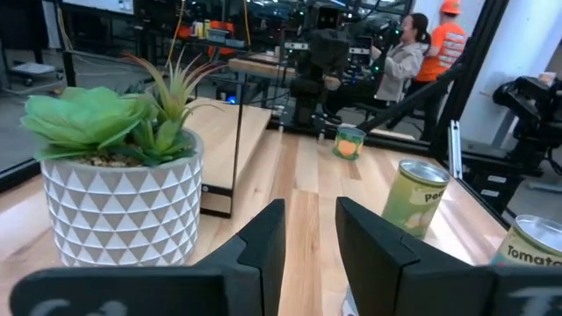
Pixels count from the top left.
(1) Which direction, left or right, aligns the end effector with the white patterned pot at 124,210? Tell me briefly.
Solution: Left, no doubt.
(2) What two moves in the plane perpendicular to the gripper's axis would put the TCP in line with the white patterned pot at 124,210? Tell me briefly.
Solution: The gripper should go 5.4 inches left and 2.2 inches down.
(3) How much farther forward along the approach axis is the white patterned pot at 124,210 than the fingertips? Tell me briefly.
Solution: About 3.9 inches.
